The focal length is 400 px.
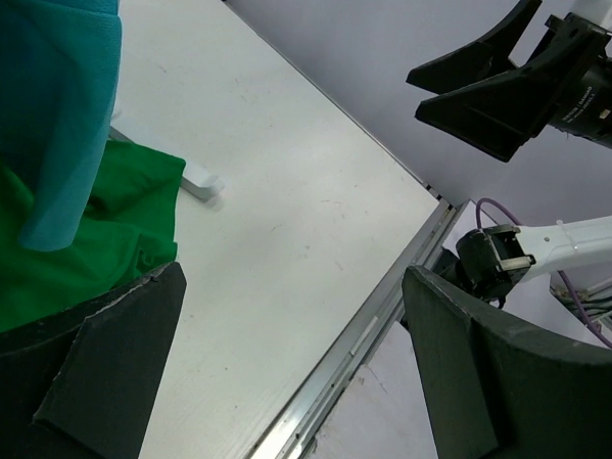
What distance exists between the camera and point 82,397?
85 mm

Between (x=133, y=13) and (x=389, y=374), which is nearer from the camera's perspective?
(x=389, y=374)

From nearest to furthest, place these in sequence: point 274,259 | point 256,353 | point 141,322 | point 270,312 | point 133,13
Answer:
point 141,322 → point 256,353 → point 270,312 → point 274,259 → point 133,13

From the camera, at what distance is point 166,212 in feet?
1.557

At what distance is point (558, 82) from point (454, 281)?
346mm

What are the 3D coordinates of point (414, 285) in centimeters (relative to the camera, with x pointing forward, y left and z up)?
(13.5, -3.6, -1.9)

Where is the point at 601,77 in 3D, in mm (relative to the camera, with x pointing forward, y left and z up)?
(294, -220, 113)

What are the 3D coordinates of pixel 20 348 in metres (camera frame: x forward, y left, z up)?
(0.073, 0.052, -0.022)

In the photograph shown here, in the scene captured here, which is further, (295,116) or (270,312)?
(295,116)

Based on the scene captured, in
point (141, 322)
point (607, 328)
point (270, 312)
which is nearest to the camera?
point (141, 322)

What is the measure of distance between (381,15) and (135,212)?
0.587 metres

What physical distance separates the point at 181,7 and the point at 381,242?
574mm

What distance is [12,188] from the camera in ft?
1.047

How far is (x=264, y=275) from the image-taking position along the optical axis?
0.495m

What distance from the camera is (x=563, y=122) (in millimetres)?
318

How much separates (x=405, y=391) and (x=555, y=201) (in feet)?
1.605

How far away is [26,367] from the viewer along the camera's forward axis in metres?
0.069

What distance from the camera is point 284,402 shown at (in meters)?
0.418

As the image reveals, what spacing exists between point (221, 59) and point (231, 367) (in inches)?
21.28

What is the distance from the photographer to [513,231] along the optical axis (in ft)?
1.704

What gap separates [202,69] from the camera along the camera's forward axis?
0.671 m

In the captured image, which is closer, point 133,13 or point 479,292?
point 479,292

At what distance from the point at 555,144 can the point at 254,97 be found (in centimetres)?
53.1
